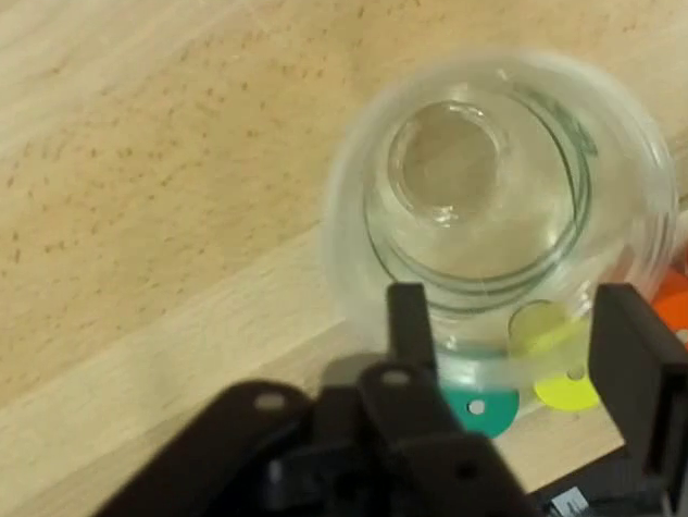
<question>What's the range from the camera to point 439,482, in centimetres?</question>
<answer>About 9.1 centimetres</answer>
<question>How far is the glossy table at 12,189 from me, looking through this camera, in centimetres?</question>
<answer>About 32.4 centimetres</answer>
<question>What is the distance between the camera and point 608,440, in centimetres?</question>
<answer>About 36.4 centimetres</answer>
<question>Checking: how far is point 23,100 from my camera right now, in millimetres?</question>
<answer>About 315 millimetres</answer>
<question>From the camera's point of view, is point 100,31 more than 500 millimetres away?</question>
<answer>No</answer>
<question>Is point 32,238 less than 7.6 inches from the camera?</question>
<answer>No</answer>
